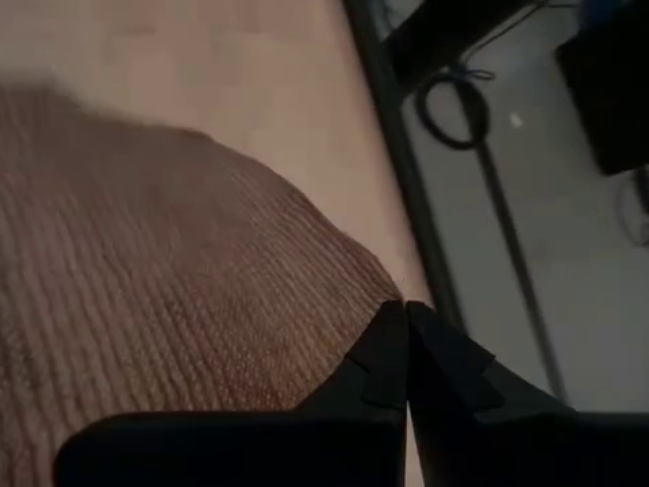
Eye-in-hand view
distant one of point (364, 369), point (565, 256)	point (565, 256)
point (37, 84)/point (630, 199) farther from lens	point (630, 199)
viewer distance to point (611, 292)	181 cm
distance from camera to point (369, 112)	41 cm
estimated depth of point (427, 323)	9 cm
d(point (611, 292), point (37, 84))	212 cm
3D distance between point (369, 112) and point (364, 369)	37 cm
